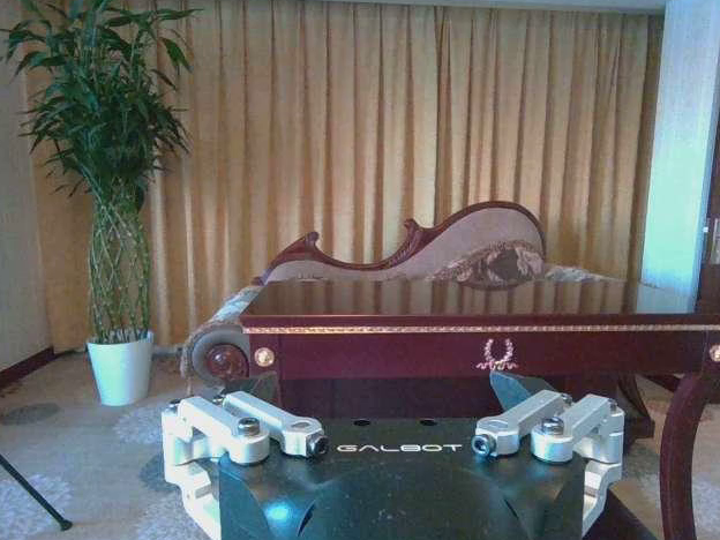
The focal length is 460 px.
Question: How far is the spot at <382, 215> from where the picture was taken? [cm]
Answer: 313.3 cm

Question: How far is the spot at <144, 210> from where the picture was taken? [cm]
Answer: 299.6 cm

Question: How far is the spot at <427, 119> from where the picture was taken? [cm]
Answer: 303.4 cm

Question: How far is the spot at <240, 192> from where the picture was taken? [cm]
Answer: 304.7 cm

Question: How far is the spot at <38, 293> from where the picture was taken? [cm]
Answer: 295.6 cm

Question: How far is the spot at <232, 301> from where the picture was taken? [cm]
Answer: 215.8 cm

